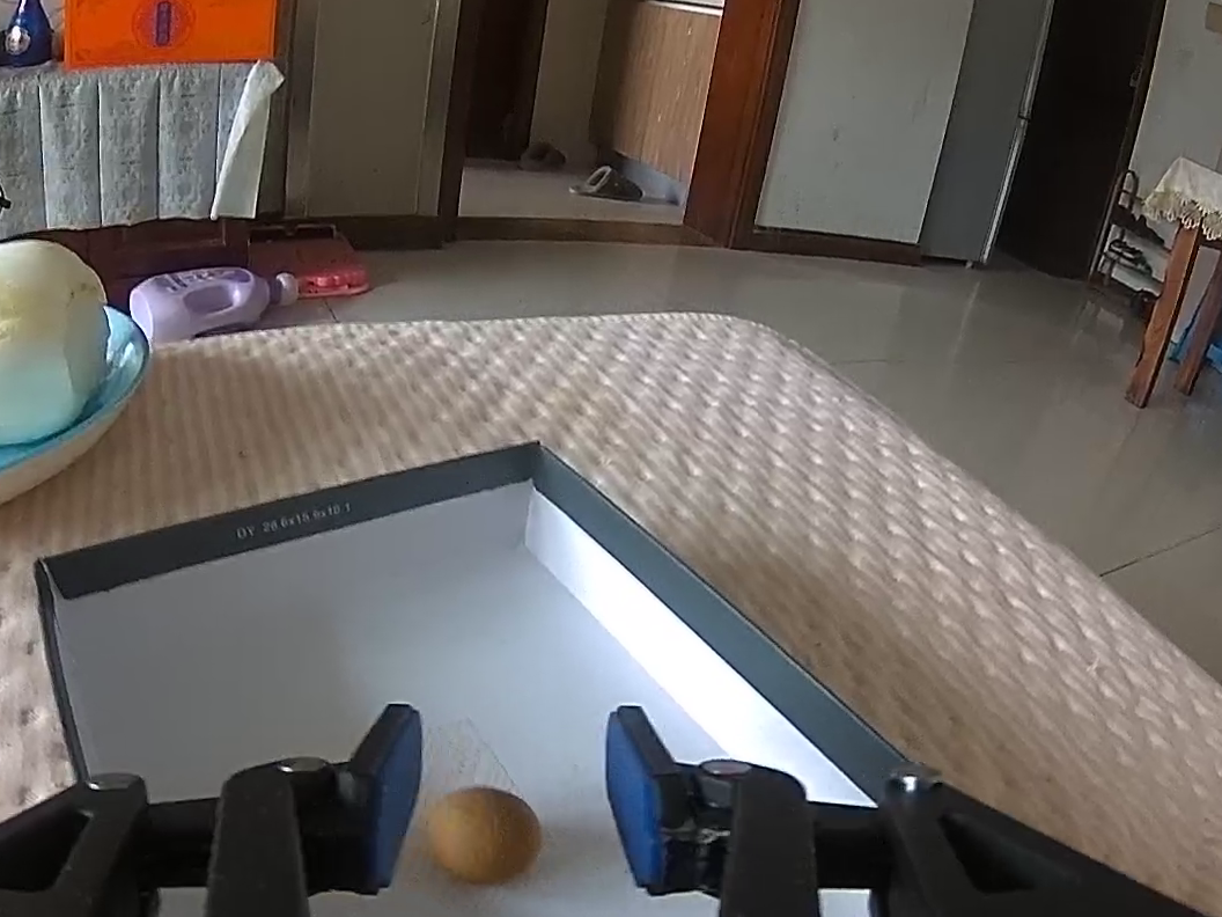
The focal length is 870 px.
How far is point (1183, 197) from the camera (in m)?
1.663
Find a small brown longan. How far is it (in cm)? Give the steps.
Position in the image: (481, 830)
Edges: (426, 835), (540, 835)
Apparent size = 540 − 426 = 114 px
Physical size ≈ 2.7 cm
Depth = focal length × physical size / apparent size = 870 × 2.7 / 114 = 20.6 cm
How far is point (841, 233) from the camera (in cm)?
264.5
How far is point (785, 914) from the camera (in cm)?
7.0
